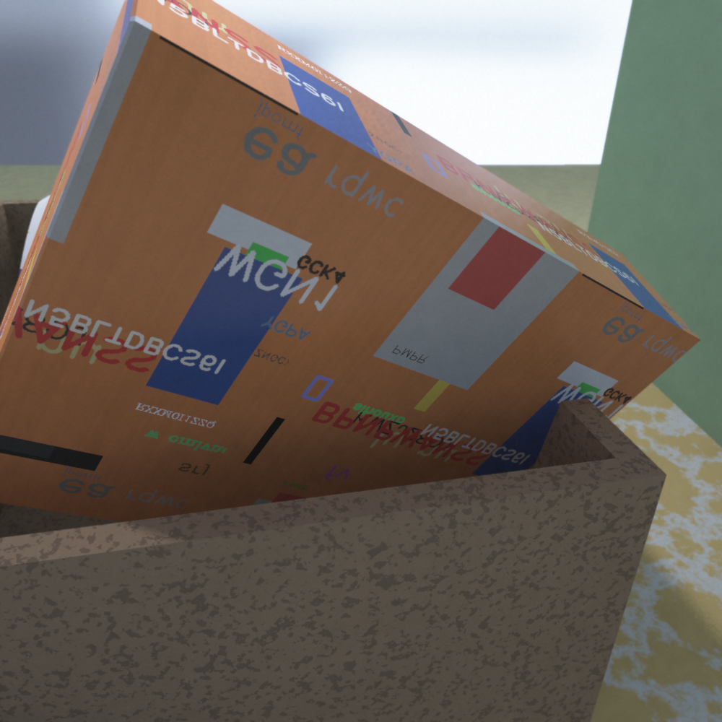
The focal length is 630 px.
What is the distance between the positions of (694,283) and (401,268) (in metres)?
0.448

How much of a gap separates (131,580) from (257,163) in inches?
4.58

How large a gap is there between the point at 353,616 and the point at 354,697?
4.1 cm

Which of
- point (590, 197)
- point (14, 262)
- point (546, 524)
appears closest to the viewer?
point (546, 524)

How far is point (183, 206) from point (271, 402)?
7.5 cm

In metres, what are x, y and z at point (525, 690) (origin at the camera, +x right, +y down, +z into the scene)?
(0.063, 0.126, 0.242)

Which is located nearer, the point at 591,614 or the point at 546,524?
the point at 546,524

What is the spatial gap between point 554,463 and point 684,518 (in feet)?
0.807

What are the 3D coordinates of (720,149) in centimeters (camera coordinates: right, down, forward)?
(28.3, -16.7, 50.0)

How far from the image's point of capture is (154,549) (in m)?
0.171

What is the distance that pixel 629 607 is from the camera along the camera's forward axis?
1.207 ft

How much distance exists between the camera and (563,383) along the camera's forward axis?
0.770 feet

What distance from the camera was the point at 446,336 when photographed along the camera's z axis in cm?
20.5

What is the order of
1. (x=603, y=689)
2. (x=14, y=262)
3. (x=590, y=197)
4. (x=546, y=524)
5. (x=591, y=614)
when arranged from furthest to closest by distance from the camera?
(x=590, y=197) > (x=14, y=262) > (x=603, y=689) > (x=591, y=614) > (x=546, y=524)

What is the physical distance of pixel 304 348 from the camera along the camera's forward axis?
0.196m

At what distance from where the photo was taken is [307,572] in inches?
7.40

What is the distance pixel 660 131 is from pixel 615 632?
19.35 inches

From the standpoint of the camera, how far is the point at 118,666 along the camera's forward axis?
189 millimetres

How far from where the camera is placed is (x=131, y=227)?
0.157 m

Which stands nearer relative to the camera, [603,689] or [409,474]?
[409,474]

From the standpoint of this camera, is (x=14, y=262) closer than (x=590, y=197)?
Yes

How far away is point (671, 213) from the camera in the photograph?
0.564m

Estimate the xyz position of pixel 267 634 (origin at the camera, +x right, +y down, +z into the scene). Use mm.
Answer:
(-29, 85, 196)
